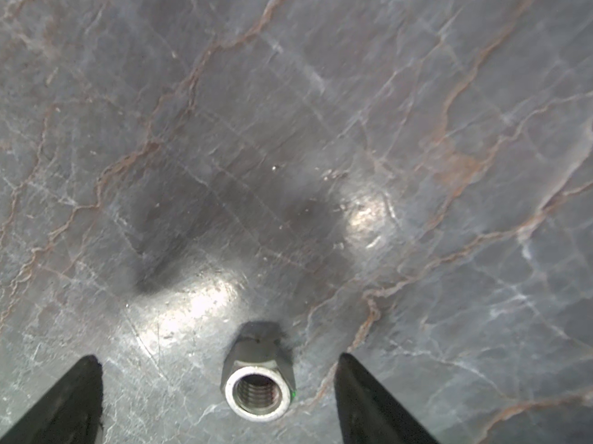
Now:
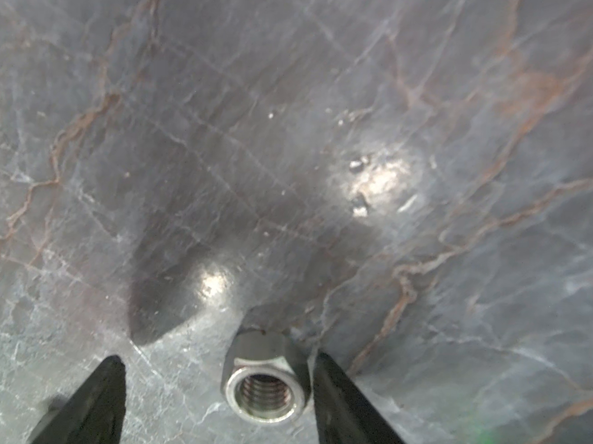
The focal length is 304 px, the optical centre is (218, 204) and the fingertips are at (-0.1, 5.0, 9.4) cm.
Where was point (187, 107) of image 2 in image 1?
[211, 157]
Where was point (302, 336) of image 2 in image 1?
[289, 345]
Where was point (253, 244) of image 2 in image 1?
[254, 266]
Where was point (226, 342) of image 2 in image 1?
[226, 349]
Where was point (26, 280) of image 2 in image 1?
[56, 287]
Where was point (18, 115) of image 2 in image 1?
[73, 151]
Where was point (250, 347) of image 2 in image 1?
[247, 352]
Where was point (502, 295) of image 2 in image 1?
[444, 317]
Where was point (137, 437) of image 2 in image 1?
[137, 438]
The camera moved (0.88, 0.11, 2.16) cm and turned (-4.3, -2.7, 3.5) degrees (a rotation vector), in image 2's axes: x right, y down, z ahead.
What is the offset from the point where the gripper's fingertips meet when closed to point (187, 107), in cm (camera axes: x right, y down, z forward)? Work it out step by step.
Same point in image 1: (211, 157)
Lens distortion: small
With the camera's turn undone = (211, 157) rotated by (4.3, 2.7, -3.5) degrees = (222, 133)
Disparity in x = 222 − 187 = 35 px
Pixels from centre = 222 − 218 = 4 px
Depth = (focal length × move right − pixels from centre × move ahead) / disparity = (304 × 0.88 − 4 × 2.16) / 35 = (267.52 − 8.64) / 35 = 258.88 / 35 = 7.4 cm
Right of the camera ≈ -0.8 cm
Down from the camera ≈ -2.2 cm
Offset = (right, down, depth) − fingertips = (-0.8, -2.2, 7.4) − (-0.1, 5.0, 9.4) = (-0.7, -7.2, -2.0) cm
Is that point where the fingertips would close? no
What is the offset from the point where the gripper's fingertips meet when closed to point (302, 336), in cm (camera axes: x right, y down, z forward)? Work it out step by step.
Same point in image 1: (289, 345)
Lens distortion: small
With the camera's turn undone = (289, 345) rotated by (4.3, 2.7, -3.5) degrees = (310, 315)
Disparity in y = 315 − 336 = -21 px
Pixels from centre = 315 − 204 = 111 px
Depth = (focal length × move down − pixels from centre × move ahead) / disparity = (304 × 0.11 − 111 × 2.16) / (-21) = (33.44 − 239.76) / (-21) = -206.32 / (-21) = 9.8 cm
Right of the camera ≈ 2.7 cm
Down from the camera ≈ 4.0 cm
Offset = (right, down, depth) − fingertips = (2.7, 4.0, 9.8) − (-0.1, 5.0, 9.4) = (2.8, -1.0, 0.4) cm
Is that point where the fingertips would close? maybe
